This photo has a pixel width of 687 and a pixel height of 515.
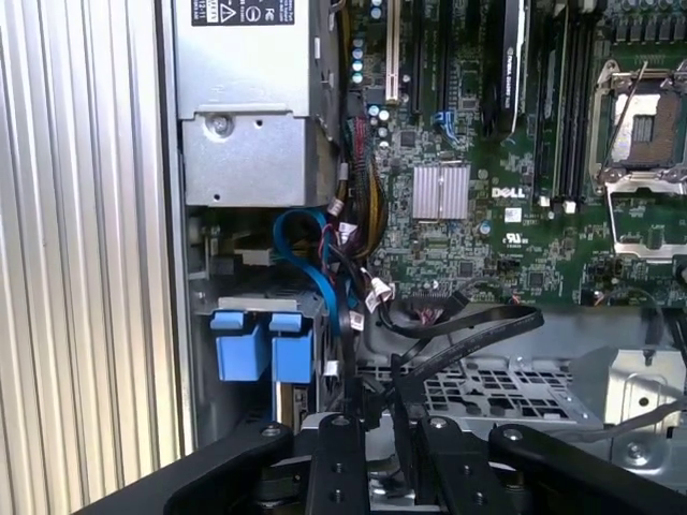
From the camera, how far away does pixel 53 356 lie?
0.418 meters

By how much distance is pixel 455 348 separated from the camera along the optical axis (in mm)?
208

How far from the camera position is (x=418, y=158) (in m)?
0.343

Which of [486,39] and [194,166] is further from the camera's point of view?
[486,39]

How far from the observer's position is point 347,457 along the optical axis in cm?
9.3

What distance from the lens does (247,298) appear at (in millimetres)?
233

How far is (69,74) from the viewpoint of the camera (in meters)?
0.378

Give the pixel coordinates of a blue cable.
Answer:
[319,280]

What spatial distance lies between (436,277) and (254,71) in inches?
8.74

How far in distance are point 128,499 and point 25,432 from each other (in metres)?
0.480

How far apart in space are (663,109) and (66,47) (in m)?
0.503

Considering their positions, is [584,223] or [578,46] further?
[584,223]

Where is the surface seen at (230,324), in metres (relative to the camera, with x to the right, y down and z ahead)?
(-0.061, 0.034, 0.228)

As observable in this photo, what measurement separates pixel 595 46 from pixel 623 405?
0.857 ft

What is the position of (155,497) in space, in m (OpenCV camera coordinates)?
(-0.036, 0.044, 0.079)

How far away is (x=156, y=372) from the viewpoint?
41.3cm

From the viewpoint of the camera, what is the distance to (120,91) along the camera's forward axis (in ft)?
1.236

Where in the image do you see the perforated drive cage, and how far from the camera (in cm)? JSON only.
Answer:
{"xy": [505, 387], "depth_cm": 33.7}

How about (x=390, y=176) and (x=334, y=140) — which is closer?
(x=334, y=140)
